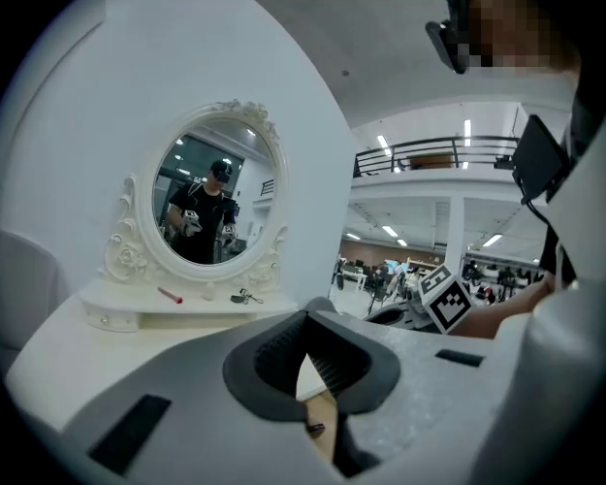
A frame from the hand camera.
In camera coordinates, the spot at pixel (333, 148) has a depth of 0.84 m.
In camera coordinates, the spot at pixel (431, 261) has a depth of 4.44 m.
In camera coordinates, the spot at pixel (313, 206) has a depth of 0.78 m.
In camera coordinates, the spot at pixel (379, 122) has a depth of 3.48 m.
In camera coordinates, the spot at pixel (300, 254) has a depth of 0.77 m.
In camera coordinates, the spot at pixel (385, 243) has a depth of 5.23 m.
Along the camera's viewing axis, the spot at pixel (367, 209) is 3.76 m out.
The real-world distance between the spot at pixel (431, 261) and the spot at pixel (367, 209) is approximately 3.52 m.
